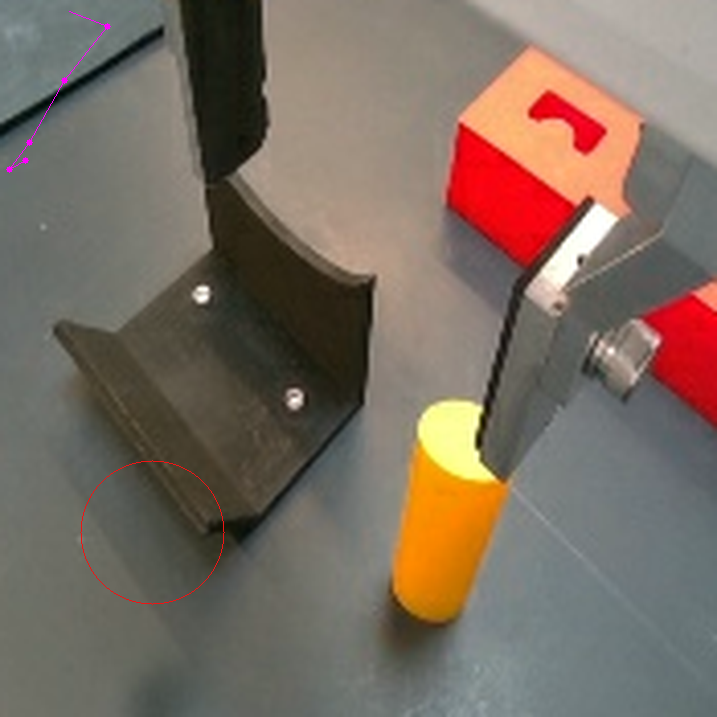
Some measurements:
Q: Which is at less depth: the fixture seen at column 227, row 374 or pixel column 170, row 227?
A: The fixture seen at column 227, row 374
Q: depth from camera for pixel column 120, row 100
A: About 453 mm
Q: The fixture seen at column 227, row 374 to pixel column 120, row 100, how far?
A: About 209 mm
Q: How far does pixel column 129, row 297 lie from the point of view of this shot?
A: About 370 mm
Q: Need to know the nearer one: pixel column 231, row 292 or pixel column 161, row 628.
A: Pixel column 161, row 628
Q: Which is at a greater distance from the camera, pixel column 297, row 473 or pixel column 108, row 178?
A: Pixel column 108, row 178
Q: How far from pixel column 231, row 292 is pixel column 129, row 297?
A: About 62 mm
